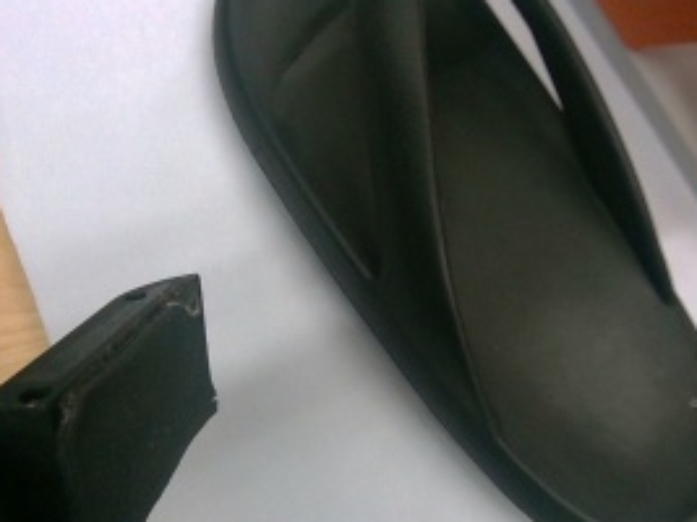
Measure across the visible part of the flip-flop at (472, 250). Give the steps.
Physical size: about 11.1 cm
Endpoints: (363, 320), (625, 153)
Size in the image = sqrt((625 - 363)^2 + (320 - 153)^2) = 311 px
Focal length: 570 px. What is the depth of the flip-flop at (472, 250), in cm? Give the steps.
Depth = focal length * physical size / size in the image = 570 * 11.1 / 311 = 20.3 cm
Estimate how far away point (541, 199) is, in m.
0.213
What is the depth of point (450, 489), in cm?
19.9
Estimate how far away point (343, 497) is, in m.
0.195
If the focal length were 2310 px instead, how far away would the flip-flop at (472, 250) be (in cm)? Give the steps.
Depth = focal length * physical size / size in the image = 2310 * 11.1 / 311 = 82.4 cm
